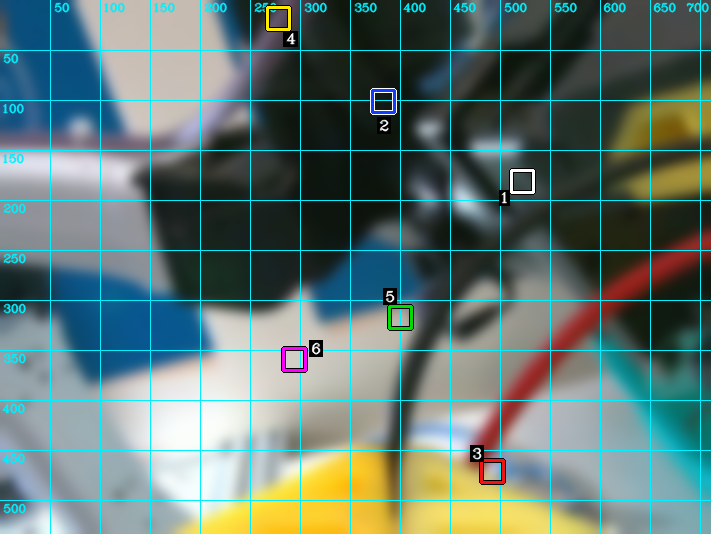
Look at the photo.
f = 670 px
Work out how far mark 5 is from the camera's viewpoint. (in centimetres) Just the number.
76.4
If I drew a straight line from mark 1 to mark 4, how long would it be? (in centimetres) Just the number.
10.8
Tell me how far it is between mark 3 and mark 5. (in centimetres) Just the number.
19.9
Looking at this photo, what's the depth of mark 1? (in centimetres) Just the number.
12.1
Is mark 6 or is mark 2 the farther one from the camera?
mark 6
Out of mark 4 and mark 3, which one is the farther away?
mark 3
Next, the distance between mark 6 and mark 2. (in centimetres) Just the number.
60.6
